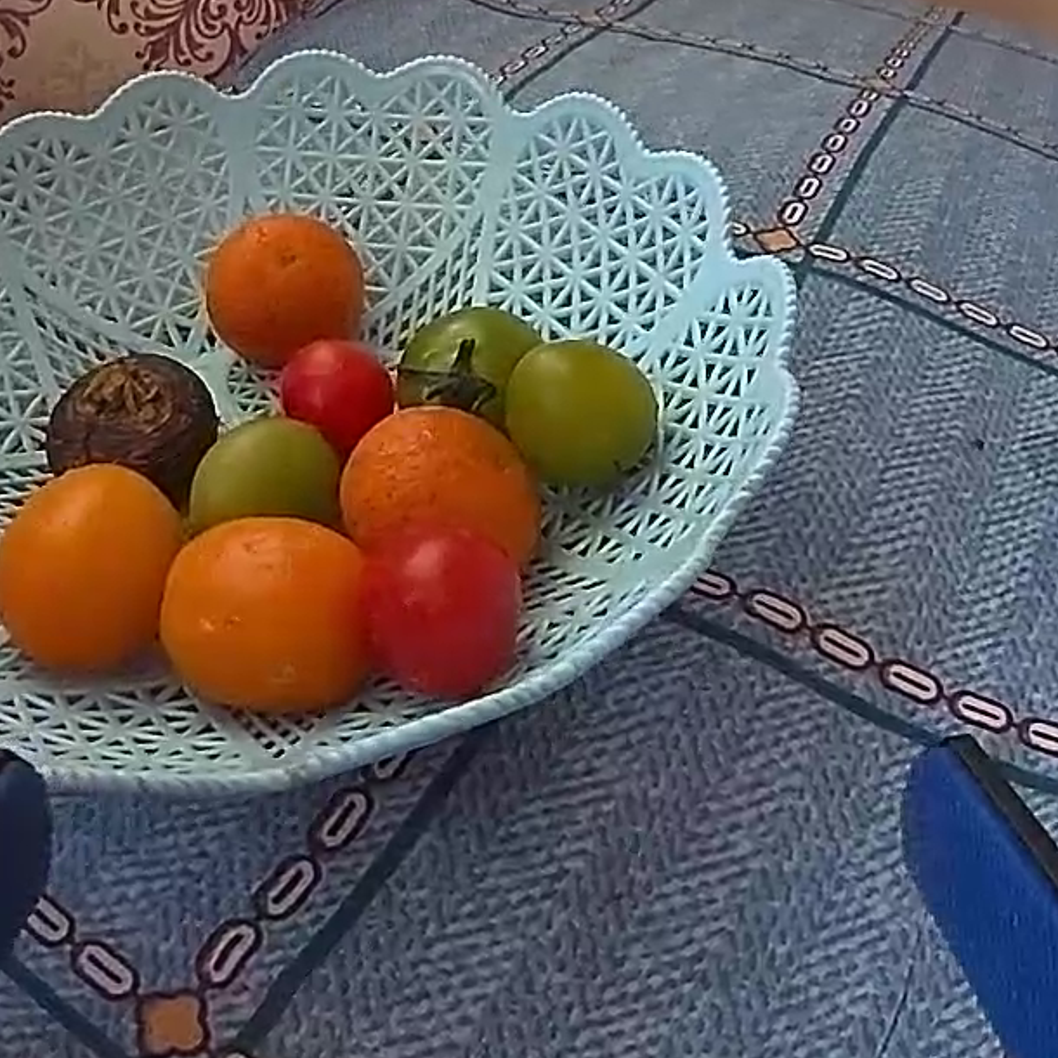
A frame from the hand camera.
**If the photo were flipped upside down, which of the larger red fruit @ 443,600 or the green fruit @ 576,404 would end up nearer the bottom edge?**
the green fruit

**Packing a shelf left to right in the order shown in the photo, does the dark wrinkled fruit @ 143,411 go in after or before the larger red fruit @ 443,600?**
before

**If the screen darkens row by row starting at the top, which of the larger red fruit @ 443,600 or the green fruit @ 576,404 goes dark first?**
the green fruit

